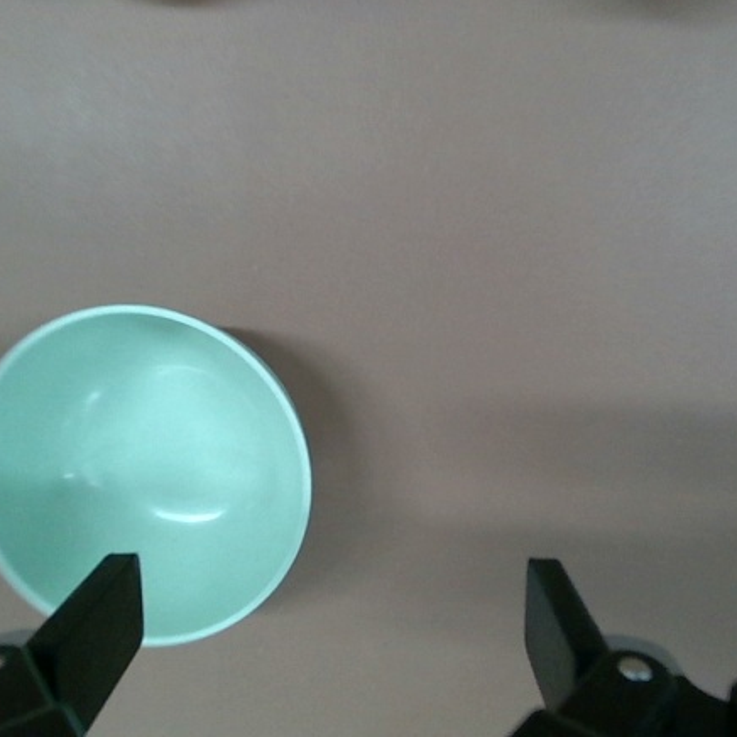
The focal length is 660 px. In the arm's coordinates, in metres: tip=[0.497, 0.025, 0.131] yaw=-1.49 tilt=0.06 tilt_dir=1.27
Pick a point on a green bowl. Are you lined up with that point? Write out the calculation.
Green bowl: at (129, 431)
Where the gripper would land: (371, 439)
Gap right in the image ≈ -0.111 m
Gap up in the image ≈ 0.003 m
Image right, in the arm's axes = (cos(yaw), sin(yaw)) = (cos(-1.49), sin(-1.49)) = (0.081, -0.997)
Image up, in the arm's axes = (-sin(yaw), cos(yaw)) = (0.997, 0.081)
Move = gap right · image right + gap up · image up = -0.111 · (0.081, -0.997) + 0.003 · (0.997, 0.081) = (-0.006, 0.111) m
Goal = tip + move = (0.497, 0.025) + (-0.006, 0.111) = (0.491, 0.136) m
Length of the move = √((-0.006)² + 0.111²) = 0.111 m
Lined up (within 0.02 m)? 0.111 ≥ 0.02, so no
